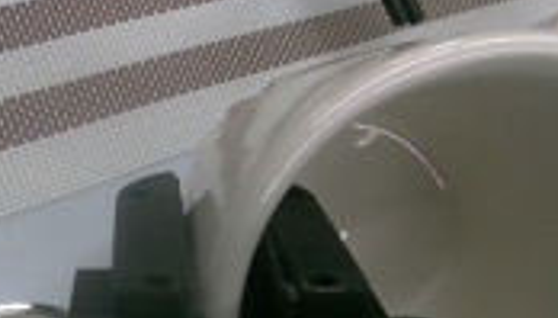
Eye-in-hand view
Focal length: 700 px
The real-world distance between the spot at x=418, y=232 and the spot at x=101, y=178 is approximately 2.9 in.
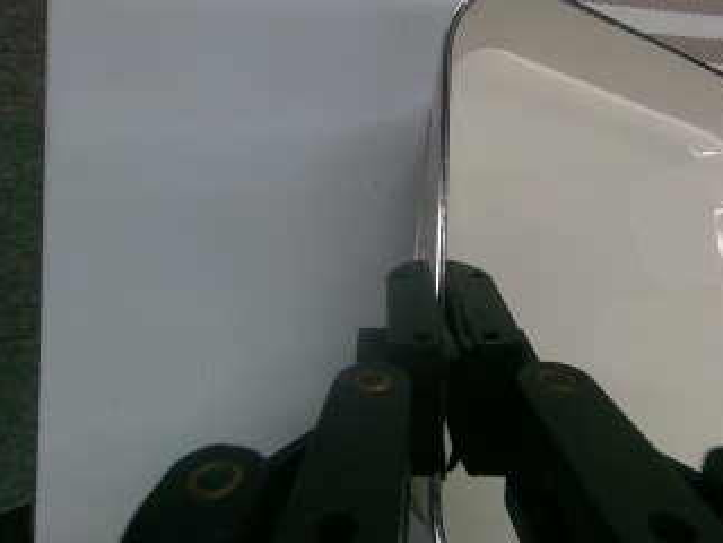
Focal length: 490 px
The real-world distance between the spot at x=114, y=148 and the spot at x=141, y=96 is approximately 0.7 in.
